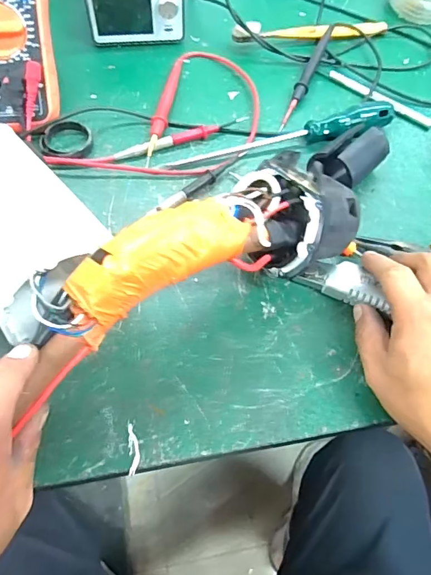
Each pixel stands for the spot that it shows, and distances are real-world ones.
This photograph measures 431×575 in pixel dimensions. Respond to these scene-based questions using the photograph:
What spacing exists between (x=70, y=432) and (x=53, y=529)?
0.28 metres

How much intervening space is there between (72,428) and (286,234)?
184mm

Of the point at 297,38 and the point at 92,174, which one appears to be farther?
the point at 297,38

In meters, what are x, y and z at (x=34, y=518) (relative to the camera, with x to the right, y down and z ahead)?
(-0.199, 0.253, 0.483)

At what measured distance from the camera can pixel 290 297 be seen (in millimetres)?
336

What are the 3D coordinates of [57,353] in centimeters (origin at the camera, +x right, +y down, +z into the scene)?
(-8.2, 3.4, 22.8)

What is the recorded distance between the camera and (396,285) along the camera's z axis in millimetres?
281

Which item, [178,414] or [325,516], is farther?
[325,516]

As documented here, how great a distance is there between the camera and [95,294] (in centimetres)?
22.7

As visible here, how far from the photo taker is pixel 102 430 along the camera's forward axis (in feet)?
0.92

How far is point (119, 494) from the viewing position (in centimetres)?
99.3

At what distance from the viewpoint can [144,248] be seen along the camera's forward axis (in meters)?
0.23

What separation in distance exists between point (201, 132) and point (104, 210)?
0.388 feet

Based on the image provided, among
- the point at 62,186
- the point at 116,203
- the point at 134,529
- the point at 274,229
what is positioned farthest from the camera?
the point at 134,529

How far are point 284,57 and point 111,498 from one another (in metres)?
0.93

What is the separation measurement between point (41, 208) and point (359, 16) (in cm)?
46.2

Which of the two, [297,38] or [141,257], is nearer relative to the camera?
[141,257]

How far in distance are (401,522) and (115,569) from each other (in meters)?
0.65

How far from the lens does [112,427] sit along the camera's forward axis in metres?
0.28

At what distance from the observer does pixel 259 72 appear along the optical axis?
0.47 meters

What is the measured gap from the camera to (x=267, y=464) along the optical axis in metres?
1.01

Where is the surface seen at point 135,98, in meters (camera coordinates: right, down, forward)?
(-0.081, -0.189, 0.441)

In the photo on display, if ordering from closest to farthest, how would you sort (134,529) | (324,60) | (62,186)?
(62,186), (324,60), (134,529)
